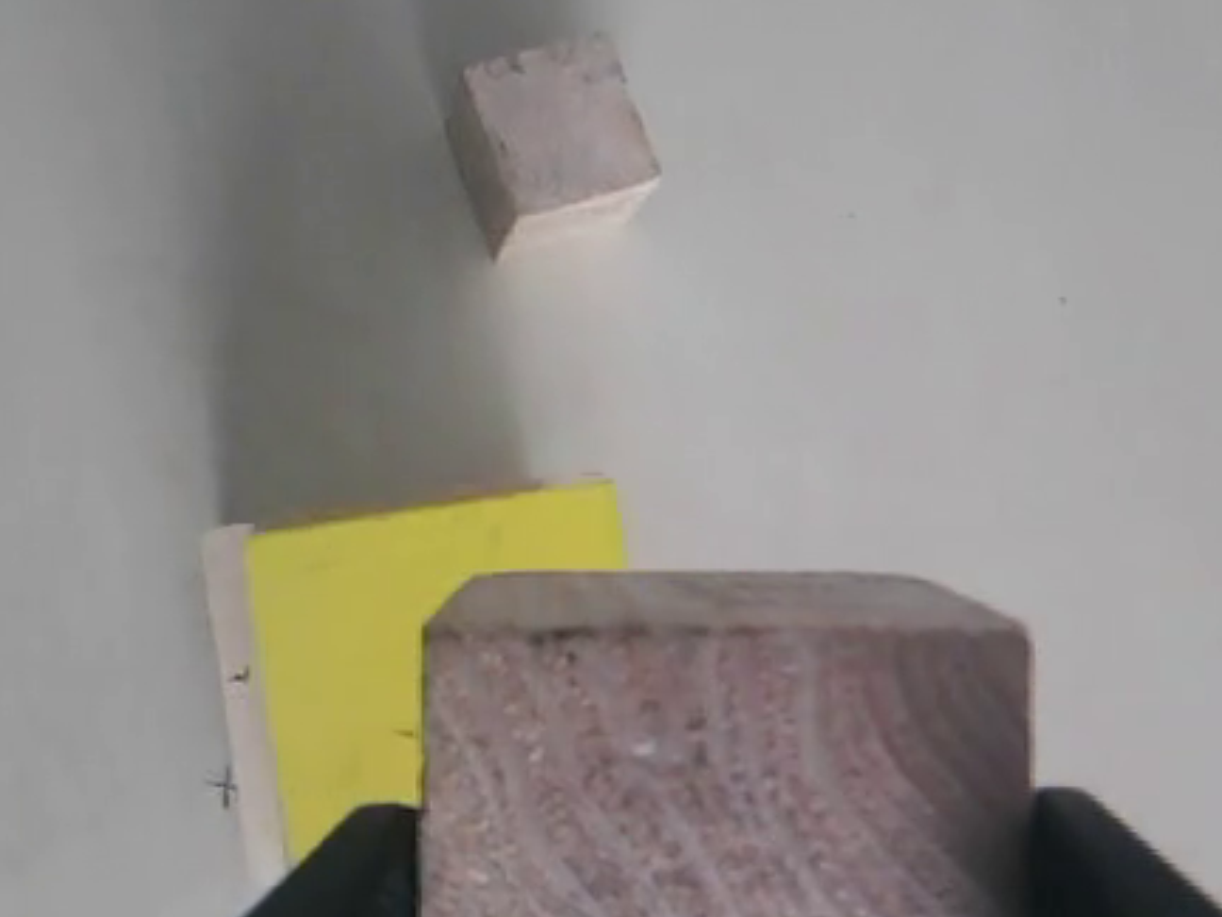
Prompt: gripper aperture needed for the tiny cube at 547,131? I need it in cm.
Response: ~4.9 cm

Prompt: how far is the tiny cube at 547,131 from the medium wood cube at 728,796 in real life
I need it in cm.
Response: ~26.5 cm

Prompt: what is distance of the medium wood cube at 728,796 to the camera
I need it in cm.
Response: ~10.4 cm

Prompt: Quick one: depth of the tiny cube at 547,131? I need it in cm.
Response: ~33.9 cm

